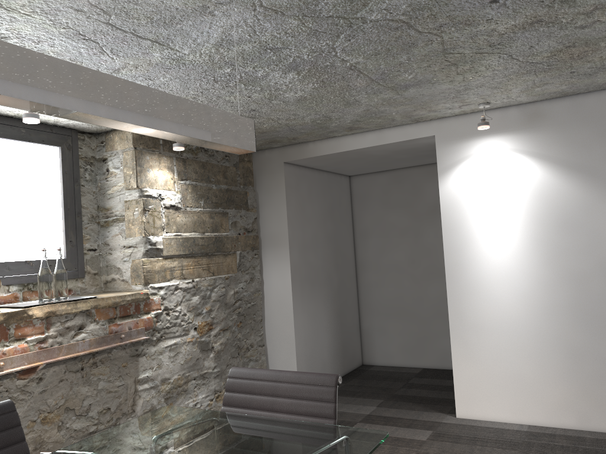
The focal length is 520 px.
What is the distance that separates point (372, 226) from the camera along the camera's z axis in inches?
217

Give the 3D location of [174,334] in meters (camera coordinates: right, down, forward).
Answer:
(-0.87, 0.73, 3.54)

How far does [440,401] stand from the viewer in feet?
13.6

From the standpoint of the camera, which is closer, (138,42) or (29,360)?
(138,42)

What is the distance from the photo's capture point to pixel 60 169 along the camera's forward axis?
3318 millimetres

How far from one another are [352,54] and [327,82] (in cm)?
40

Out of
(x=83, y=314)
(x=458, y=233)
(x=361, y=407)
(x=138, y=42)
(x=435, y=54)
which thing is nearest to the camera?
(x=138, y=42)

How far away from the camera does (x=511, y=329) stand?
3561mm

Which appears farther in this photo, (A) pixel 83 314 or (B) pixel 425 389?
(B) pixel 425 389

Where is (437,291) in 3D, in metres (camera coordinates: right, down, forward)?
(1.32, 0.63, 5.17)

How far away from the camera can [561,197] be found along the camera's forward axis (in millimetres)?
3412

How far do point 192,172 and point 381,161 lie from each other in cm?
181

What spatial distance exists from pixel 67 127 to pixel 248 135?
2.07m

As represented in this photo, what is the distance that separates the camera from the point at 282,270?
175 inches

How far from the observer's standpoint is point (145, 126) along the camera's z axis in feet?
4.53

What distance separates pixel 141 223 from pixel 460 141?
2.27 metres

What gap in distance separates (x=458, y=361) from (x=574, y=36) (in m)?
2.27

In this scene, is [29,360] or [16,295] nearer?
[29,360]

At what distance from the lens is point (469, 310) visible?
145 inches

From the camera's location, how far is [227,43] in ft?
7.16

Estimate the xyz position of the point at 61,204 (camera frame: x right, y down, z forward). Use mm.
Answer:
(-1528, -144, 3318)

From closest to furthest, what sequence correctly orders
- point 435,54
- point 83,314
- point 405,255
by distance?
point 435,54 → point 83,314 → point 405,255

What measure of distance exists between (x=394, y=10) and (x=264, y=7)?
49 cm
